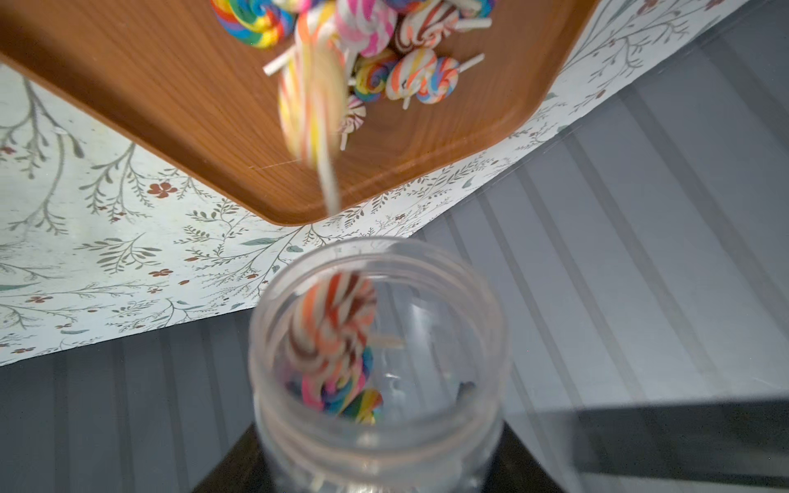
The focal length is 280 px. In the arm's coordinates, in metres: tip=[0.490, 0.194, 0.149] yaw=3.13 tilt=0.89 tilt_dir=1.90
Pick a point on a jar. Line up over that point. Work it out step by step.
Jar: at (305, 442)
Spot straight below the gripper: (281, 95)
Gap right in the image ~ -0.012 m (as if seen from straight overhead; perspective puts the point's pixel right of the landing spot)
Gap up in the image ~ 0.051 m (as if seen from straight overhead; perspective puts the point's pixel below the landing spot)
Image right, in the arm's axes = (cos(yaw), sin(yaw)) = (cos(3.13), sin(3.13)) = (-1.000, 0.012)
Image up, in the arm's axes = (-sin(yaw), cos(yaw)) = (-0.012, -1.000)
Move = gap right * image right + gap up * image up = -0.012 * (-1.000, 0.012) + 0.051 * (-0.012, -1.000) = (0.011, -0.051) m
New position = tip + move = (0.490, 0.194) + (0.011, -0.051) = (0.501, 0.143) m
Length of the move = sqrt(0.011**2 + (-0.051)**2) = 0.052 m
Lined up to begin with (within 0.02 m)? 0.052 >= 0.02, so no
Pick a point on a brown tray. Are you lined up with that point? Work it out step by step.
Brown tray: at (146, 62)
Spot straight below the gripper: (281, 95)
Gap right in the image ~ -0.039 m
Gap up in the image ~ 0.028 m
Image right, in the arm's axes = (cos(yaw), sin(yaw)) = (cos(3.13), sin(3.13)) = (-1.000, 0.012)
Image up, in the arm's axes = (-sin(yaw), cos(yaw)) = (-0.012, -1.000)
Move = gap right * image right + gap up * image up = -0.039 * (-1.000, 0.012) + 0.028 * (-0.012, -1.000) = (0.039, -0.028) m
New position = tip + move = (0.490, 0.194) + (0.039, -0.028) = (0.529, 0.166) m
Length of the move = sqrt(0.039**2 + (-0.028)**2) = 0.048 m
Lined up (within 0.02 m)? 0.048 >= 0.02, so no
